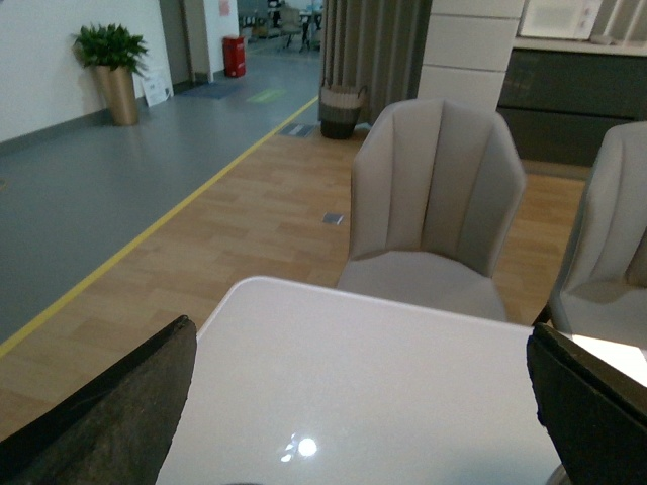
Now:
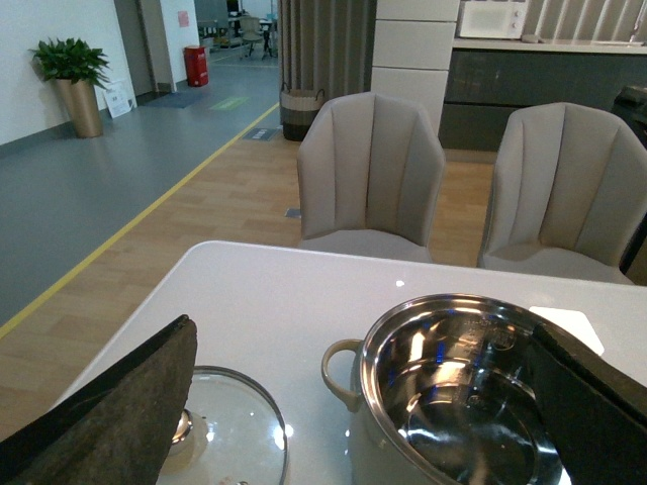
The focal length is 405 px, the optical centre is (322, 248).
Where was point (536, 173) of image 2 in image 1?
[633, 202]
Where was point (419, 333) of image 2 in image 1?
out of view
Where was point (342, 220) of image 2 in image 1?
[394, 240]
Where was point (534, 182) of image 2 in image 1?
[629, 213]
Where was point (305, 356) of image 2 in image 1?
[390, 469]
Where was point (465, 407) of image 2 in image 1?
out of view
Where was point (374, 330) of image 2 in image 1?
out of view
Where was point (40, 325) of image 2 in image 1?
[64, 328]
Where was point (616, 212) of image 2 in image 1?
out of view
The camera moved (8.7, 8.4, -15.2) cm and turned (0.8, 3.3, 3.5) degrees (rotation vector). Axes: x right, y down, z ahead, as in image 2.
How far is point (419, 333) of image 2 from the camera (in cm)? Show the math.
Same point in image 1: out of view, so can't triangulate
Estimated depth ~ 44.7 cm
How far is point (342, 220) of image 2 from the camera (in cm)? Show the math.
Same point in image 1: (394, 240)
Lens distortion: small
With the camera's turn undone = (394, 240) rotated by (-0.8, -3.3, -3.5) degrees = (370, 242)
Disparity in x = 370 - 342 = 28 px
Pixels from centre = 370 - 322 = 48 px
Depth = (focal length * move right - pixels from centre * move ahead) / disparity = (405 * 8.7 - 48 * (-15.2)) / 28 = (3523.5 - (-729.6)) / 28 = 4253.1 / 28 = 151.9 cm
